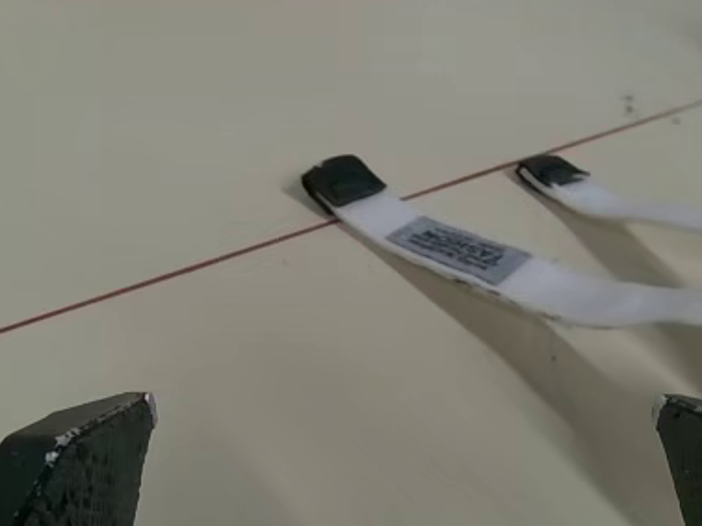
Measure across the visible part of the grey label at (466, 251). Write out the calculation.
Physical size ≈ 3.7 cm
Edge pixels: (405, 227), (515, 271)
Size in the image = √((515 - 405)² + (271 - 227)²) = 118 px
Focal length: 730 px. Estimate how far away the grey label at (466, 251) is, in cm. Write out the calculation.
Distance = focal length · physical size / size in the image = 730 · 3.7 / 118 = 22.9 cm
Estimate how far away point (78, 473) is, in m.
0.074
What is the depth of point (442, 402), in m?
0.183
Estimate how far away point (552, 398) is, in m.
0.191
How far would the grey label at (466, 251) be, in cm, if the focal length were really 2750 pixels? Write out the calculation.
Distance = focal length · physical size / size in the image = 2750 · 3.7 / 118 = 86.2 cm
